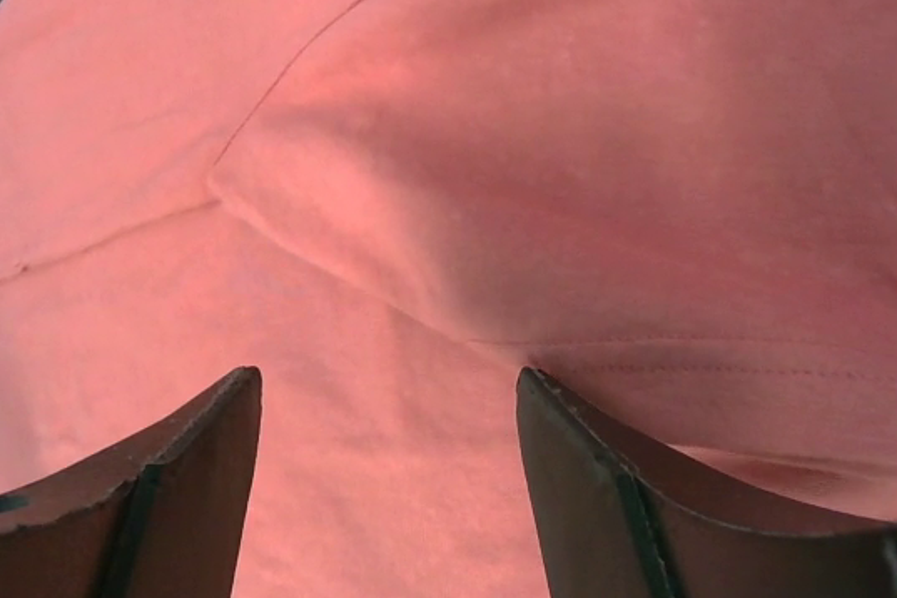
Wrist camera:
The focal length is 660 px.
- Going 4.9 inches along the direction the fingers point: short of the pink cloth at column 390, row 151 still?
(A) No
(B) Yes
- A
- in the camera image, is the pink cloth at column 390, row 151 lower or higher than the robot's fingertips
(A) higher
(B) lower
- A
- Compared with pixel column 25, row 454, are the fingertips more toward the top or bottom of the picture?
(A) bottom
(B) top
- B
